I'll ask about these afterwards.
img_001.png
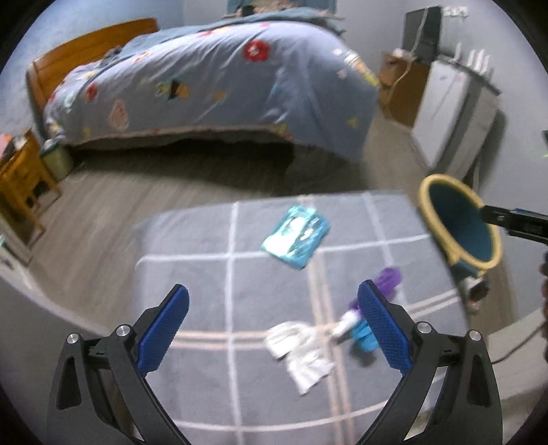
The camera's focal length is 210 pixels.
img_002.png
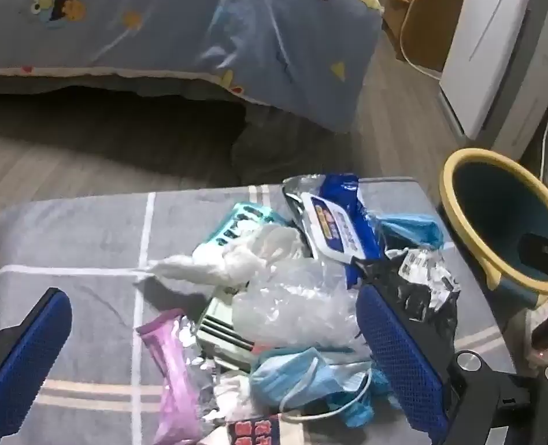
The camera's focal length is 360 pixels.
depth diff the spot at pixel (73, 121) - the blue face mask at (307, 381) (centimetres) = 57.1
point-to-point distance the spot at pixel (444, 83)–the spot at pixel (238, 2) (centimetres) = 93.3
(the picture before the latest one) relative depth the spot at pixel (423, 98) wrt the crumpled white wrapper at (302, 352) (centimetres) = 56.0
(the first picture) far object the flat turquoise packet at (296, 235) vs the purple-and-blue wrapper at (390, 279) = flat turquoise packet
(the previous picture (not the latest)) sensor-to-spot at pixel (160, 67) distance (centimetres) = 49.0
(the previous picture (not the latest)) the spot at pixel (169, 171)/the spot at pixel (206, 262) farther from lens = spot at pixel (169, 171)
